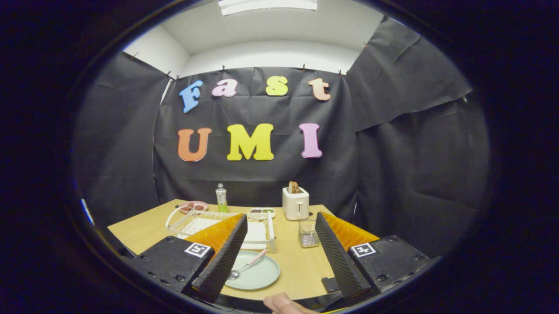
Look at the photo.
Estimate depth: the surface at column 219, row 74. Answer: about 97.1 centimeters
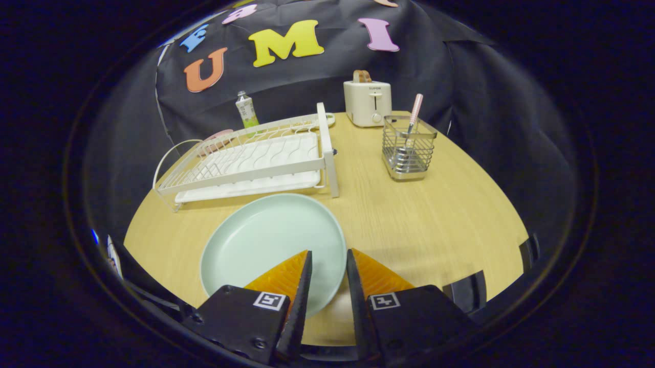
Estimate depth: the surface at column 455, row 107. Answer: about 63.5 centimeters
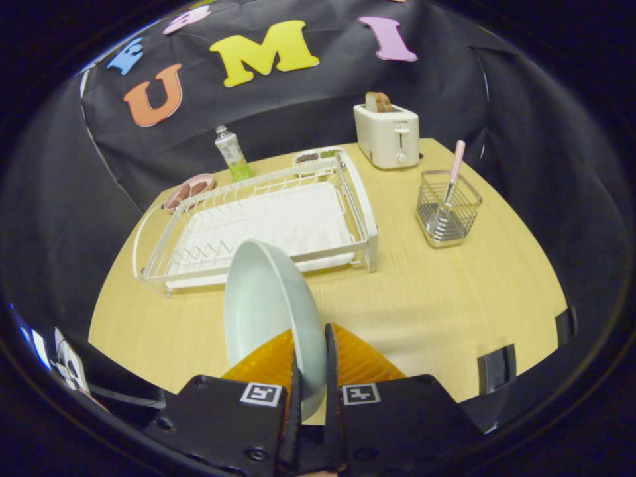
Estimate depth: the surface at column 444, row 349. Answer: about 20.9 centimeters
